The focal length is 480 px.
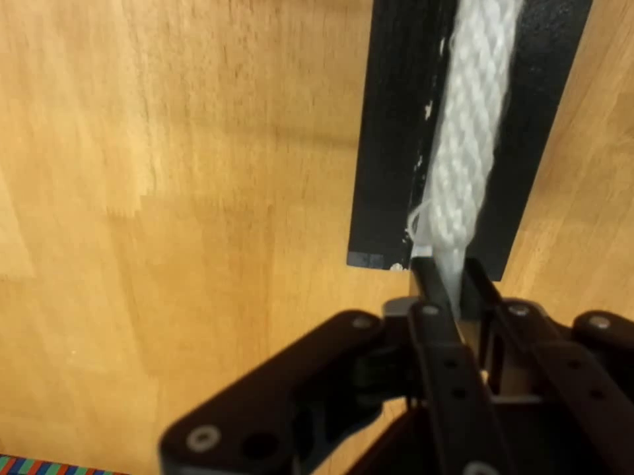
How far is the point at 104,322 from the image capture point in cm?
34.0

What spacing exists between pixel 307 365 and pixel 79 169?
0.224 meters

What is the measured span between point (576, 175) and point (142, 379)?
1.044 ft

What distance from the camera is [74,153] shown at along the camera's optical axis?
0.271 metres

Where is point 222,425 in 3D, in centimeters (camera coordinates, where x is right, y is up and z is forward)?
(-1.7, -3.4, 8.8)

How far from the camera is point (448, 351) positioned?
0.099 m

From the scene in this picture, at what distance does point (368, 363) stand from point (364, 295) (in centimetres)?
17.7

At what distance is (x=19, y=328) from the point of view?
356 mm

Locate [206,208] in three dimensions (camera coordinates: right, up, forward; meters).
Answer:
(-0.061, 0.016, 0.276)

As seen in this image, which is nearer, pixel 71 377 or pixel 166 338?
pixel 166 338

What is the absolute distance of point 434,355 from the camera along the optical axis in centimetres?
9.8

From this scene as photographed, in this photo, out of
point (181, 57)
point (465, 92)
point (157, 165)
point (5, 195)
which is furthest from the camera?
point (5, 195)

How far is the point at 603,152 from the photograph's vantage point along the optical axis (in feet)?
0.728

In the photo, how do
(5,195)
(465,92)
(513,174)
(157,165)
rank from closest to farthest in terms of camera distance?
(465,92)
(513,174)
(157,165)
(5,195)

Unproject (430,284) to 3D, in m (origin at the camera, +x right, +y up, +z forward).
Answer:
(0.034, -0.014, 0.143)

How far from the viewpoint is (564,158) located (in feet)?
0.744

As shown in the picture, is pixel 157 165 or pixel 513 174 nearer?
pixel 513 174

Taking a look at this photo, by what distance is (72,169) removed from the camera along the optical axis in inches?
10.91

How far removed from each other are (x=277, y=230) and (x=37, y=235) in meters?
0.147

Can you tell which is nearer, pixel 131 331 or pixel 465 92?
pixel 465 92

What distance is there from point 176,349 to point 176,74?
0.625 feet

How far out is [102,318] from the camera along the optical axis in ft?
1.107

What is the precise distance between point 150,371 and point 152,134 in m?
0.184
